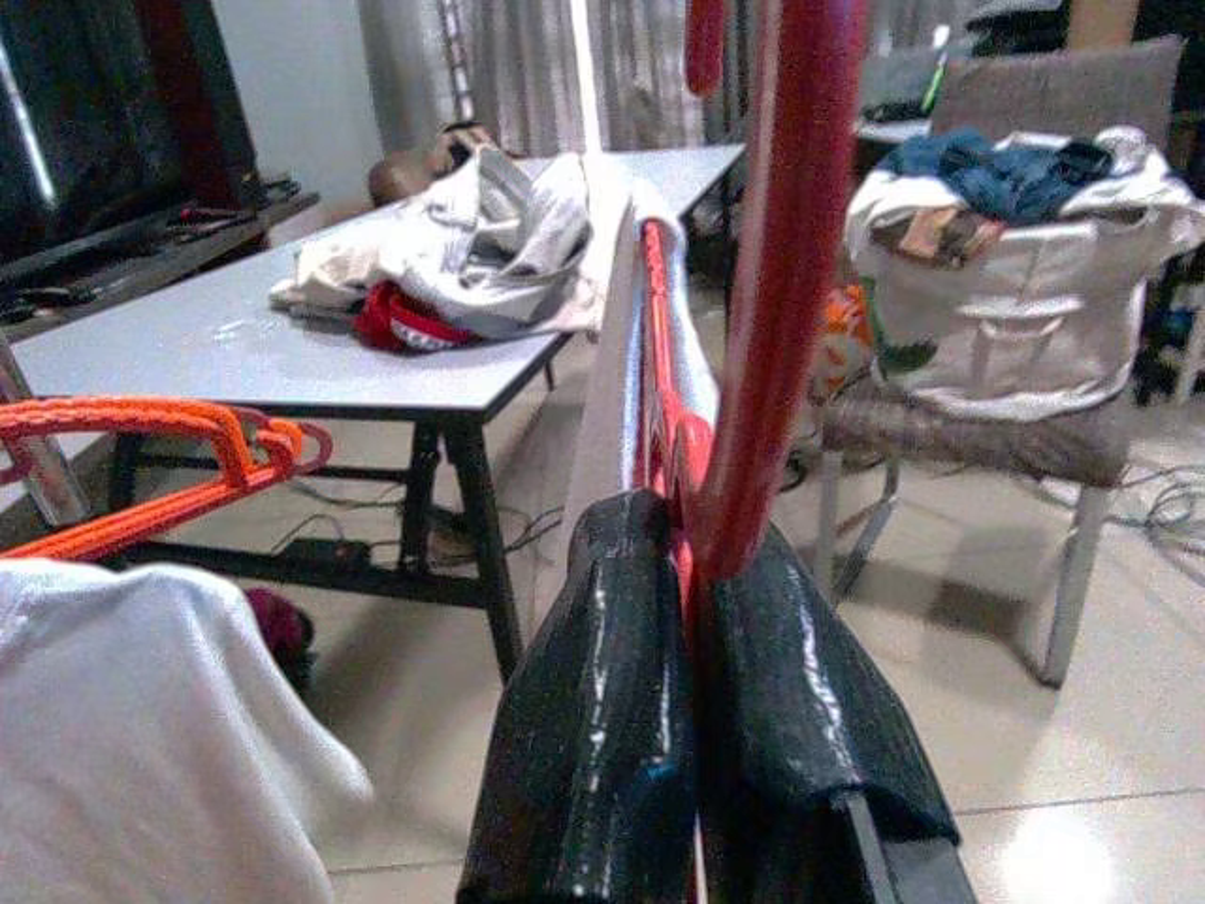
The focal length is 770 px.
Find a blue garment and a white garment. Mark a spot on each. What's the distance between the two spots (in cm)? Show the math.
Blue garment: at (1019, 183), depth ≈ 91.6 cm
White garment: at (1023, 334), depth ≈ 98.8 cm
Offset across the image ≈ 17.7 cm
Depth offset = 98.8 − 91.6 = 7.2 cm
Distance = √(offset across the image² + depth offset²) = √(17.7² + 7.2²) = 19.1 cm
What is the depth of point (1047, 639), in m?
1.186
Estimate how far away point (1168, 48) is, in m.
1.146
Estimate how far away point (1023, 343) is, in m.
0.997
